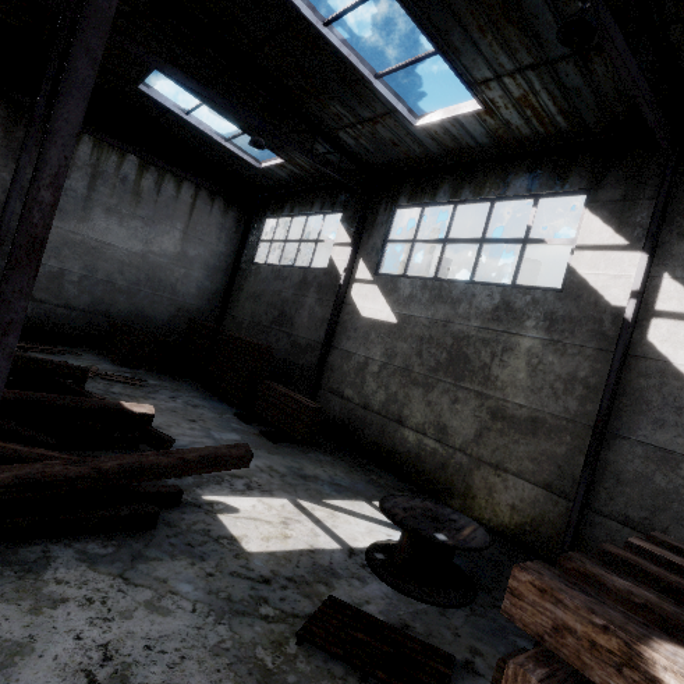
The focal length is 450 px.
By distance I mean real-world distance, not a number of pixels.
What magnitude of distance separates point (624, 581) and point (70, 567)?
4.67 m

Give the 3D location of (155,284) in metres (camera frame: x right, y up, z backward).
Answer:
(-7.35, 2.28, -18.12)

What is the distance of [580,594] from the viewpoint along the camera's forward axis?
1819 mm

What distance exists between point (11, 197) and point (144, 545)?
7.15m

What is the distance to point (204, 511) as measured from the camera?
623cm

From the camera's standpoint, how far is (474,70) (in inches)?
314

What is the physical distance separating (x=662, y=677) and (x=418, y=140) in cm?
1123

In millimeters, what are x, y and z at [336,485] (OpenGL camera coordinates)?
(-87, -2810, -8776)

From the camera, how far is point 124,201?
16973 millimetres

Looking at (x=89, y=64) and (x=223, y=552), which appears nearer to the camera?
(x=89, y=64)

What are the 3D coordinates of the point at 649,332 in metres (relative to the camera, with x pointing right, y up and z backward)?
(5.07, 0.16, -7.04)

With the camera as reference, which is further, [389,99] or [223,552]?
[389,99]

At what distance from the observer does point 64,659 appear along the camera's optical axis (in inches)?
133

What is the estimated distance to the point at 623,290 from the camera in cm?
749

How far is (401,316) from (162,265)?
1118cm

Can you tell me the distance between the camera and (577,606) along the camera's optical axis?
1.71 meters

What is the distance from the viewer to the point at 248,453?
19.7ft

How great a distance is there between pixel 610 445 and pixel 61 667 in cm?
753

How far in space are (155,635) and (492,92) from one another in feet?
31.4

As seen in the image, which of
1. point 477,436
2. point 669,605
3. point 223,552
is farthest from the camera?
point 477,436

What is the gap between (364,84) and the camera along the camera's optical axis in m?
9.60

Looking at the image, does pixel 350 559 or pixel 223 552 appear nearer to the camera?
pixel 223 552

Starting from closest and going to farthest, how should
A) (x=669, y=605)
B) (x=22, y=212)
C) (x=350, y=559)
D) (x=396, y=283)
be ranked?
1. (x=669, y=605)
2. (x=22, y=212)
3. (x=350, y=559)
4. (x=396, y=283)
